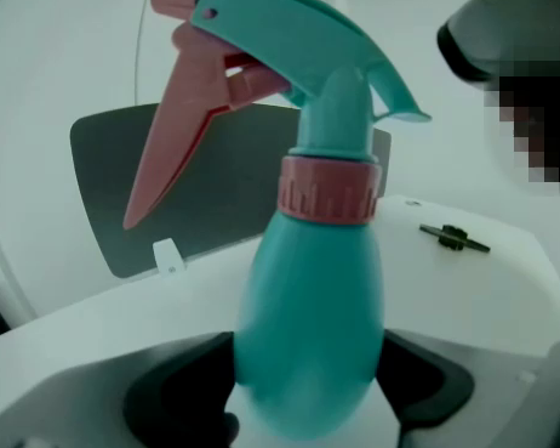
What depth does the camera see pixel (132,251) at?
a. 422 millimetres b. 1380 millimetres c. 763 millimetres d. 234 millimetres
d. 234 millimetres
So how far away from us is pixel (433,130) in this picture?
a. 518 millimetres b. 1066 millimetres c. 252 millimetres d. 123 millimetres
a. 518 millimetres
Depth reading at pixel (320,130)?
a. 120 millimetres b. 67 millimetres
b. 67 millimetres
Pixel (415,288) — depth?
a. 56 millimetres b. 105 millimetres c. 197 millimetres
c. 197 millimetres
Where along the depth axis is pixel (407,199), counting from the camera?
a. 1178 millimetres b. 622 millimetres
b. 622 millimetres
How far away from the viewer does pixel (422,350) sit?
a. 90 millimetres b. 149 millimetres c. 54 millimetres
c. 54 millimetres
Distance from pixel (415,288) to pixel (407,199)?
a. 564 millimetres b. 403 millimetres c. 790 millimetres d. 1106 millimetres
a. 564 millimetres
